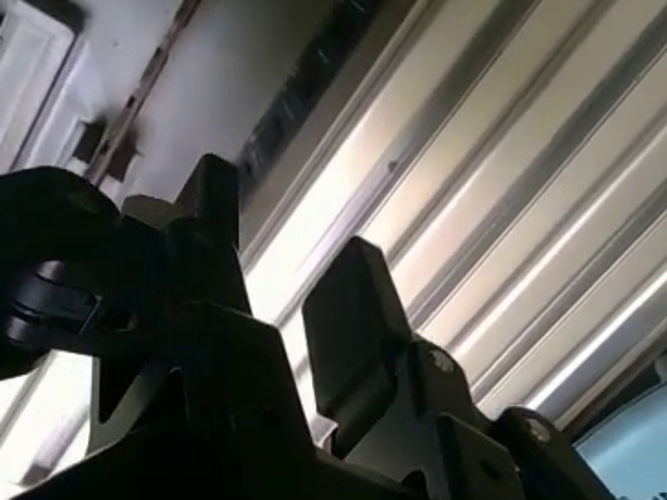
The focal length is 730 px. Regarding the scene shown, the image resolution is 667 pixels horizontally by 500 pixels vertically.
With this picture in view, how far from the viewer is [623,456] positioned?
249 mm

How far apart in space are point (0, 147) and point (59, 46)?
0.034 metres

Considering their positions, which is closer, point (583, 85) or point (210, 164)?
point (210, 164)

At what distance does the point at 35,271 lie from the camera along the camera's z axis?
0.091 m

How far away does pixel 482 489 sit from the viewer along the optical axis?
0.087m

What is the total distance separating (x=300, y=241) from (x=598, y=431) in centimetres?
12.0

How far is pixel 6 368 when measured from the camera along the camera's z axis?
0.295ft

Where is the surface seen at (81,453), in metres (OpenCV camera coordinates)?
(-0.095, 0.077, 0.266)

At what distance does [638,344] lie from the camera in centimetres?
26.8

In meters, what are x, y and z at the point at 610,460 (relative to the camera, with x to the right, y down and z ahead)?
(0.091, 0.070, 0.249)

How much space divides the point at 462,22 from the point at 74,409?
0.184 meters

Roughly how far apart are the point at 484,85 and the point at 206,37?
0.081 m

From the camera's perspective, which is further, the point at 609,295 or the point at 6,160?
the point at 609,295

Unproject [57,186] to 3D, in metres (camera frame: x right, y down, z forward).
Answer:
(-0.041, -0.009, 0.104)

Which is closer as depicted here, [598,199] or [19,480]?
[598,199]

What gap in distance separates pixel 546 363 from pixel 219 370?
8.12 inches

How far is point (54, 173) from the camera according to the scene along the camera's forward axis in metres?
0.106

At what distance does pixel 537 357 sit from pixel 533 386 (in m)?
0.013

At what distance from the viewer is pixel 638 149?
0.232 m

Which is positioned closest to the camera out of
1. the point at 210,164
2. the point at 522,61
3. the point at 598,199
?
the point at 210,164

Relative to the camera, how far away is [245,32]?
0.192 metres

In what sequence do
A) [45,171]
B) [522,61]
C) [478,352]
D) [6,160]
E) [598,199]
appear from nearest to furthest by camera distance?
[45,171] → [6,160] → [522,61] → [598,199] → [478,352]

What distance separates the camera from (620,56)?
217mm
